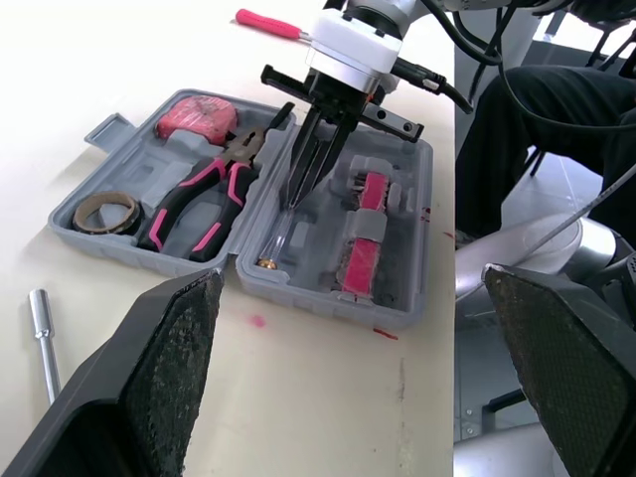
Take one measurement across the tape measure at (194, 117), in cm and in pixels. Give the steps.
Actual size ≈ 6.2 cm
Edges: (164, 114), (236, 123)
Apparent size = √((236 − 164)² + (123 − 114)²) = 73 px
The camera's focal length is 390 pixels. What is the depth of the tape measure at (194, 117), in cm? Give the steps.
Depth = focal length × actual size ÷ apparent size = 390 × 6.2 ÷ 73 = 33.1 cm
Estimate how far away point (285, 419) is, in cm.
20.2
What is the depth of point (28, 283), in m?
0.233
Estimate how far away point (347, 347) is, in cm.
23.2
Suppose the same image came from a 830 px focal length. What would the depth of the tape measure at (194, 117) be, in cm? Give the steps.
Depth = focal length × actual size ÷ apparent size = 830 × 6.2 ÷ 73 = 70.5 cm
